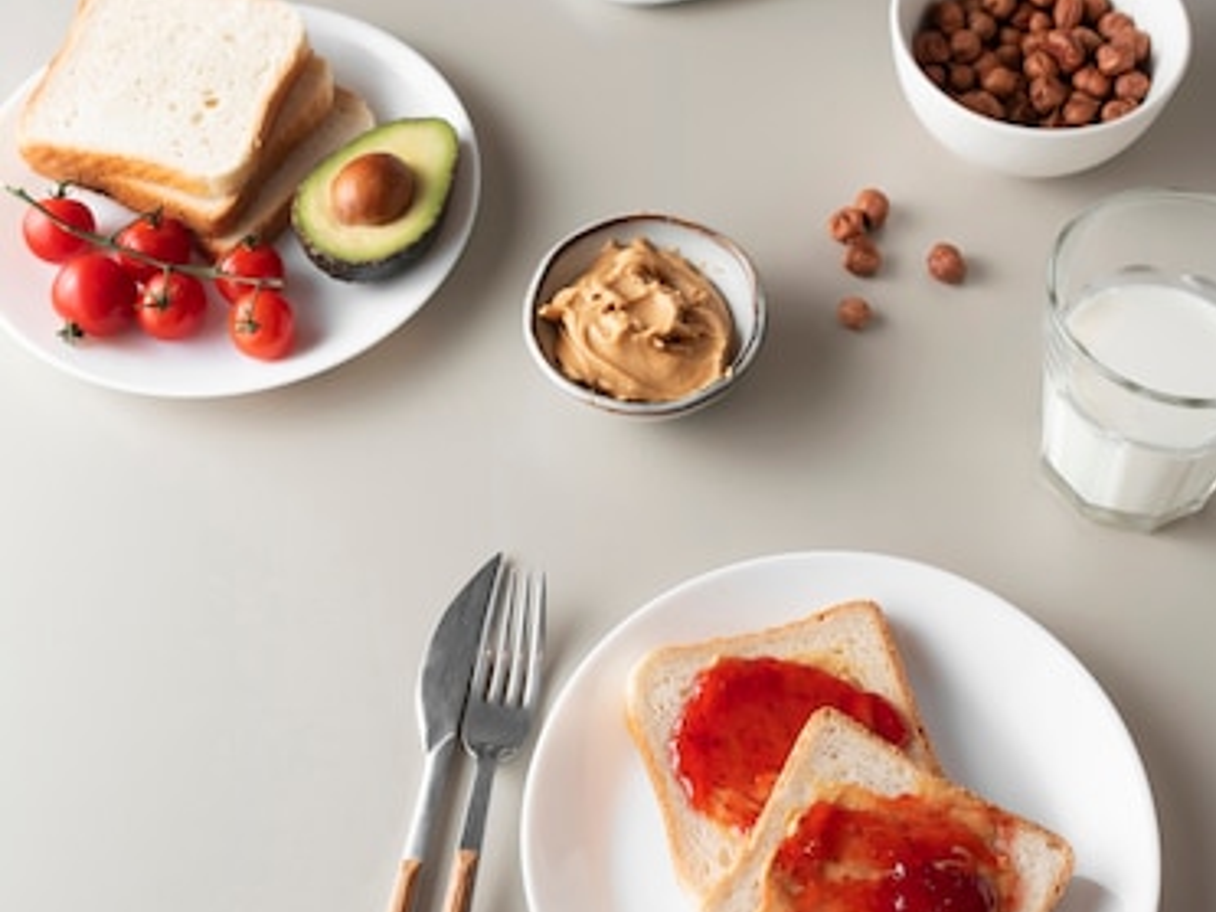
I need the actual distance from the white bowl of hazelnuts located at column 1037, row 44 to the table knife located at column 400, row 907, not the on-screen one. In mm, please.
About 382 mm.
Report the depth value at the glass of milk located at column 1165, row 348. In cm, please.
About 87.8 cm.
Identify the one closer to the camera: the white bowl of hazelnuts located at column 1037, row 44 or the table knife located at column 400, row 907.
The table knife.
